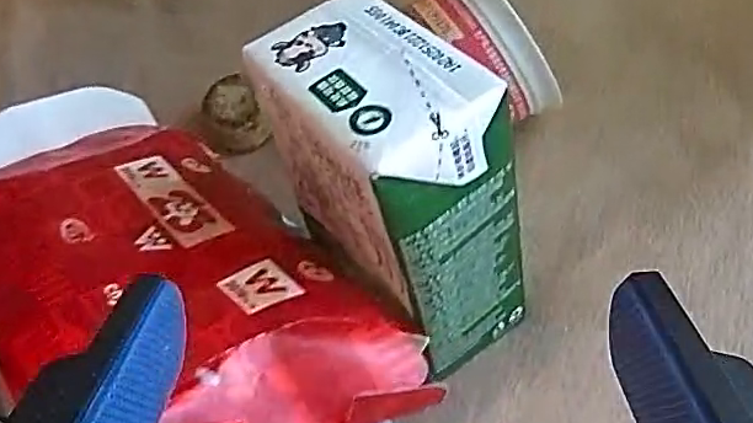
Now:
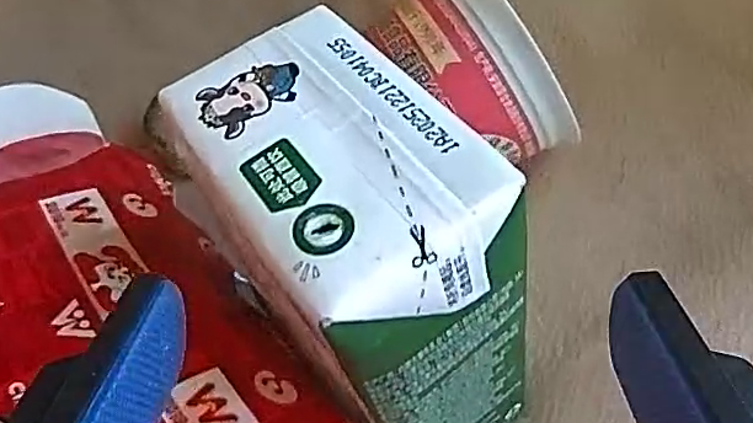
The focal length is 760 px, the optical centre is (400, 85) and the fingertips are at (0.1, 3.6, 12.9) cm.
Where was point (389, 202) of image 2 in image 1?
[414, 101]
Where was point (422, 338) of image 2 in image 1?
[440, 205]
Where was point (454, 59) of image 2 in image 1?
[459, 36]
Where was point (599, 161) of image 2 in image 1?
[580, 124]
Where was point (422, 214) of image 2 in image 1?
[437, 106]
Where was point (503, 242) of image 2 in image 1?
[495, 131]
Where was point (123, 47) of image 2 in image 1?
[175, 53]
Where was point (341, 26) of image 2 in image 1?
out of view
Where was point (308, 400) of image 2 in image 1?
[342, 280]
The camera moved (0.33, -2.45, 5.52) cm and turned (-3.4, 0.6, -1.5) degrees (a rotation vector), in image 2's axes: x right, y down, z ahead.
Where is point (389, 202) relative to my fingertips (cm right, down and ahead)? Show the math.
Match in image 1: (414, 101)
Lens distortion: small
Without the rotation = (414, 101) rotated by (3.4, -0.6, 1.5) degrees = (406, 56)
Shift in y = 56 - 202 = -146 px
Pixels from centre = 56 - 85 = -29 px
Depth = (focal length · move down - pixels from centre · move ahead) / shift = (760 · (-2.45) - (-29) · 5.52) / (-146) = (-1862 - (-160.08)) / (-146) = -1701.92 / (-146) = 11.7 cm
Right of the camera = (x - centre x) · depth / focal length = (389 - 400) · 11.7 / 760 = -0.2 cm
Down from the camera = (y - centre y) · depth / focal length = (202 - 85) · 11.7 / 760 = 1.8 cm
Offset = (right, down, depth) - fingertips = (-0.2, 1.8, 11.7) - (0.1, 3.6, 12.9) = (-0.3, -1.8, -1.2) cm
Between the fingers? no
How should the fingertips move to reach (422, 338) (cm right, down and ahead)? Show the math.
Match in image 1: (440, 205)
Lens distortion: small
Without the rotation = (440, 205) rotated by (3.4, -0.6, 1.5) degrees = (429, 160)
Shift in y = 160 - 338 = -178 px
Pixels from centre = 160 - 85 = 75 px
Depth = (focal length · move down - pixels from centre · move ahead) / shift = (760 · (-2.45) - 75 · 5.52) / (-178) = (-1862 - 414) / (-178) = -2276 / (-178) = 12.8 cm
Right of the camera = (x - centre x) · depth / focal length = (422 - 400) · 12.8 / 760 = 0.4 cm
Down from the camera = (y - centre y) · depth / focal length = (338 - 85) · 12.8 / 760 = 4.3 cm
Offset = (right, down, depth) - fingertips = (0.4, 4.3, 12.8) - (0.1, 3.6, 12.9) = (0.3, 0.7, -0.1) cm
Between the fingers? yes
